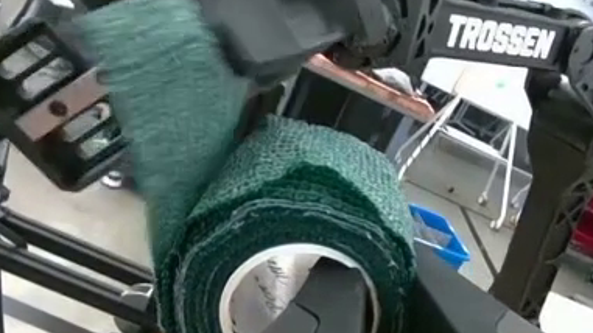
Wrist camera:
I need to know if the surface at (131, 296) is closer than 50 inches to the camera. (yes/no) yes
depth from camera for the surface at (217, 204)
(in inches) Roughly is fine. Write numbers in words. four inches
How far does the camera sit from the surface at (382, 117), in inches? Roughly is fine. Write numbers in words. one hundred seventeen inches
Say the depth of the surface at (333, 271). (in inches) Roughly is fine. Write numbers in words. three inches
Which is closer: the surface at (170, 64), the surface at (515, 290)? the surface at (170, 64)
